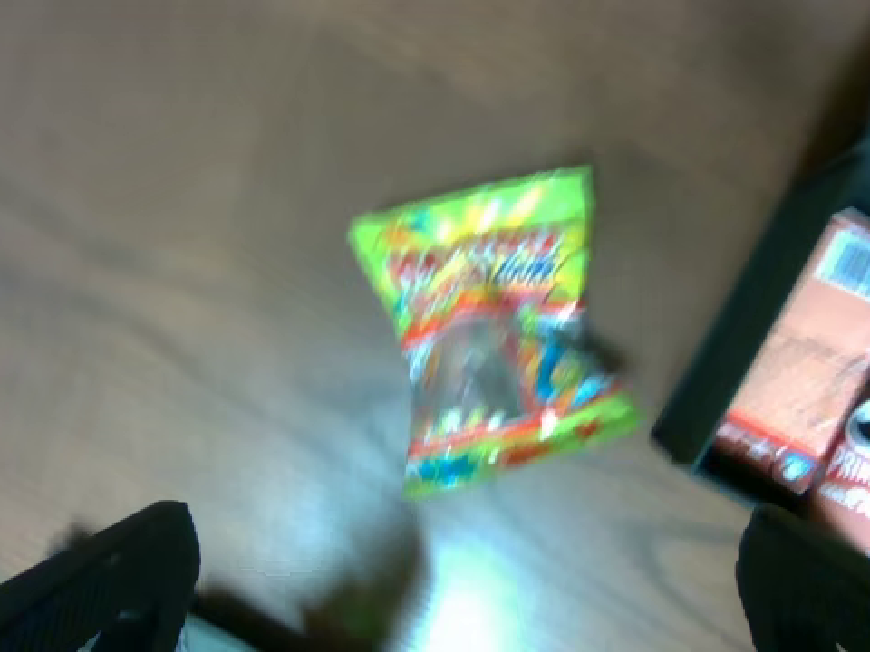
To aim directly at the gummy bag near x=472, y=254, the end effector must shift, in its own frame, down.
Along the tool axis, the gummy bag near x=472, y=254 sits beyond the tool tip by 271 millimeters.
